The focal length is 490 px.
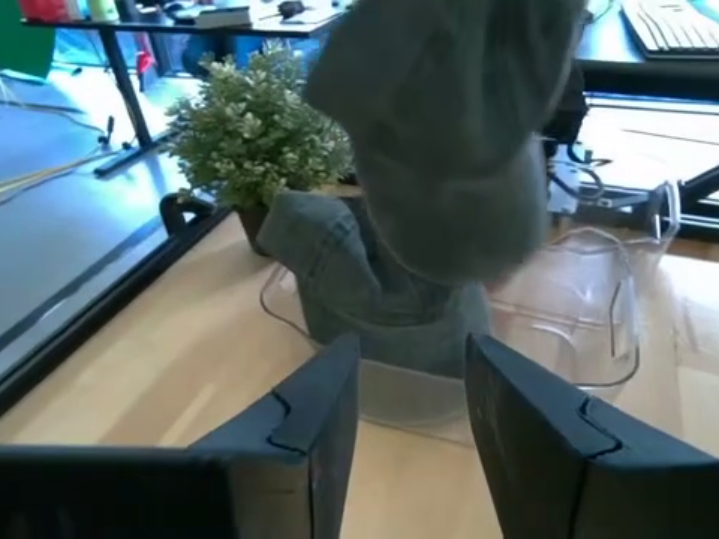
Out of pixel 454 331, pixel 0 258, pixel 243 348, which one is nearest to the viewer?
pixel 454 331

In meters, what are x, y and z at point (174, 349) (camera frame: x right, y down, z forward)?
(-0.180, 0.078, 0.468)

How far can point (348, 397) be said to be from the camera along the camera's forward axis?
84 mm

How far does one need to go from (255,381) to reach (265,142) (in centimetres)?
21.8

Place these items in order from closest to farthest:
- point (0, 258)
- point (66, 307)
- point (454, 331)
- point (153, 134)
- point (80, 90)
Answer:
1. point (454, 331)
2. point (66, 307)
3. point (0, 258)
4. point (153, 134)
5. point (80, 90)

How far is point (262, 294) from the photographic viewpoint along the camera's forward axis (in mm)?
515

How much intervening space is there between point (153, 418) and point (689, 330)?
1.614ft

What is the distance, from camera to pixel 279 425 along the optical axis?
0.064 meters

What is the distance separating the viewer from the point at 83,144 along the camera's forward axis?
11.484 feet

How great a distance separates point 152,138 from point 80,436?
138.88 inches

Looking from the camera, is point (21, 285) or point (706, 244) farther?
point (21, 285)

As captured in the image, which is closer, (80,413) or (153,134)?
(80,413)

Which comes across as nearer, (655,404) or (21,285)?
(655,404)

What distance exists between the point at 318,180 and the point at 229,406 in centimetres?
22.5

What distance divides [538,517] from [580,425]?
0.058 feet

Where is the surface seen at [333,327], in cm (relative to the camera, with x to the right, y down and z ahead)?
(-2.0, 4.4, 36.8)

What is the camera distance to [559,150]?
64.9 cm

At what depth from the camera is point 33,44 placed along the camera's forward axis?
4.382 meters

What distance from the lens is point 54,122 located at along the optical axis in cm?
390.7

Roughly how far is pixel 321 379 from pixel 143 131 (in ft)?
12.433

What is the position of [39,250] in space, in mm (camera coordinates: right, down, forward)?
(-1599, -93, 2403)

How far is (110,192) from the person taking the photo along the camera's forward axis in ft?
9.529

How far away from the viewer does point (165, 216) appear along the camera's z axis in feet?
2.158
